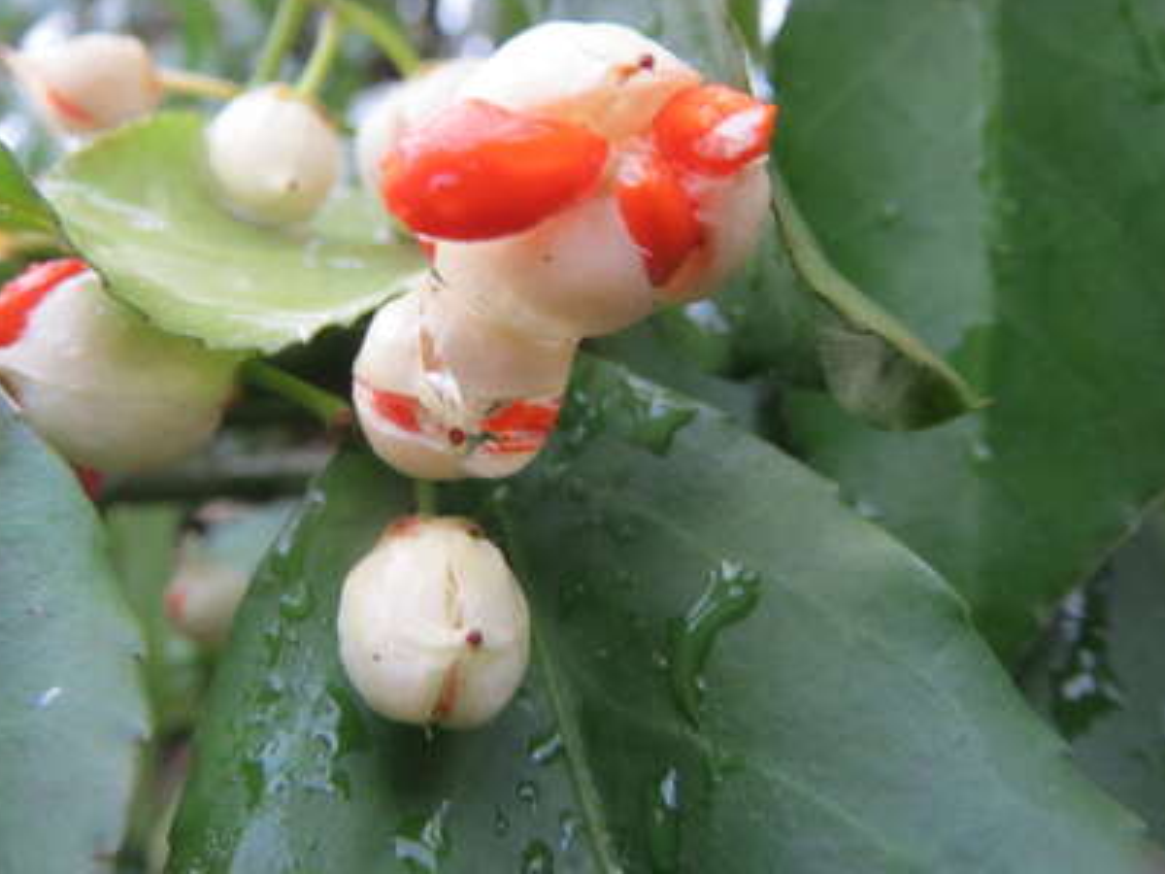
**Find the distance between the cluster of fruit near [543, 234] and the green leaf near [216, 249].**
2.3 cm.

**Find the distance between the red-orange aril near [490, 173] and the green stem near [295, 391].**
2.0 cm.

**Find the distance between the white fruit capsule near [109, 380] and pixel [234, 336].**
0.6 cm.

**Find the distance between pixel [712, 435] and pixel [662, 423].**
0.2 cm.

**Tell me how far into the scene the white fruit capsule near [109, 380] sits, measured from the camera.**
7.8 cm.

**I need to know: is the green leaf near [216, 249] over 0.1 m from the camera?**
No.

